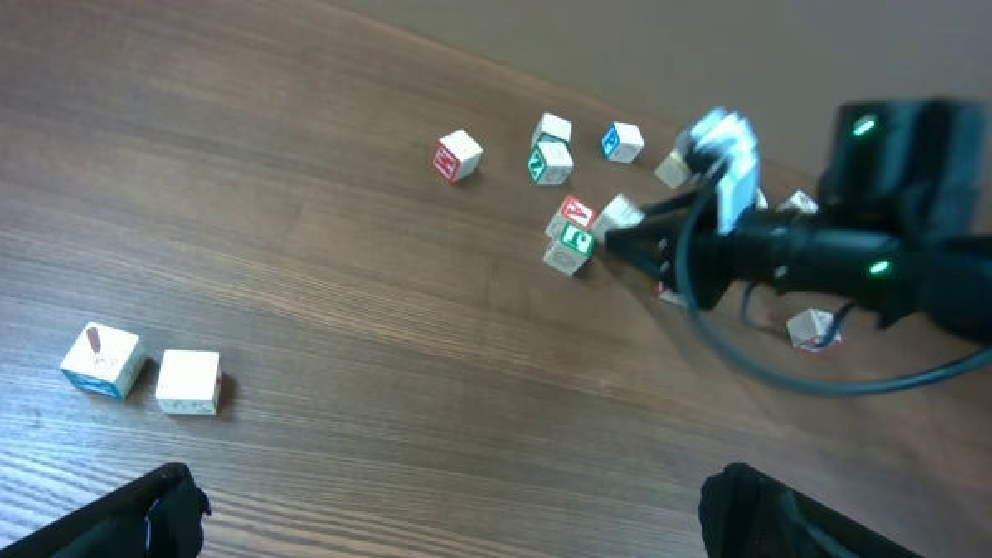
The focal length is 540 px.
1. If you moved straight from the lens to each object at the same pace, which trip, to the small pale wooden letter cube at pixel (569, 249) or the whitish block at pixel (105, 357), would be slower?
the small pale wooden letter cube
2. Should the camera swing right or left to bring the whitish block at pixel (105, 357) toward the centre of the view?
left
3. After exchanging the two side halves of this picture, would the right half contain the whitish block at pixel (105, 357)?
yes
